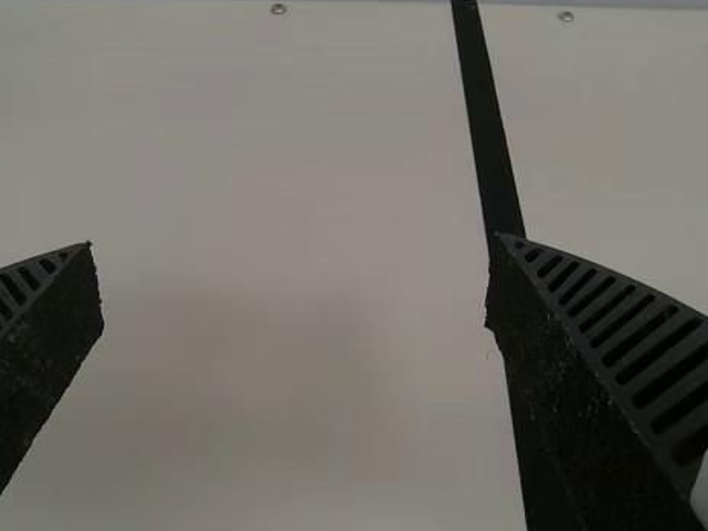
Can you tell me which is farther away, the spot at 513,154 or the spot at 363,278?
=> spot at 513,154
Compare the depth of the spot at 51,185 and the spot at 307,333. Which is farther?
=> spot at 51,185
What distance is the spot at 547,177 from the camera at (millimeters)?
=> 410
So how much further back is the spot at 281,116 than the spot at 223,496, then (millimeters)?
=> 168
Distance, the spot at 307,333 to the spot at 281,116 (millimeters)?
=> 187
